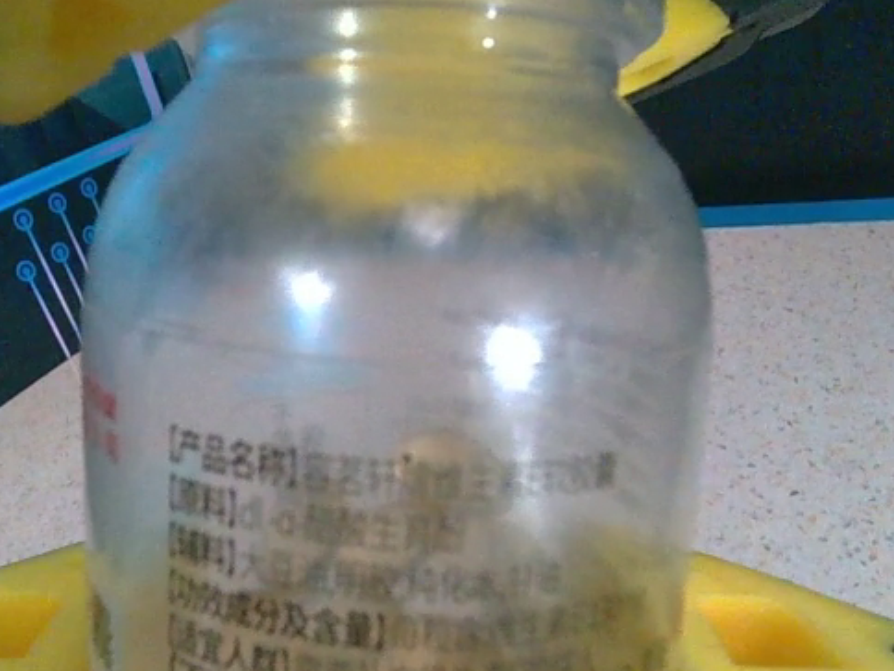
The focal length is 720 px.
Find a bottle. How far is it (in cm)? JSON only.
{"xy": [396, 320], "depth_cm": 4.5}
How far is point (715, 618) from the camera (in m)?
0.068
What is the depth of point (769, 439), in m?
0.336
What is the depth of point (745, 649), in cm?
7.2
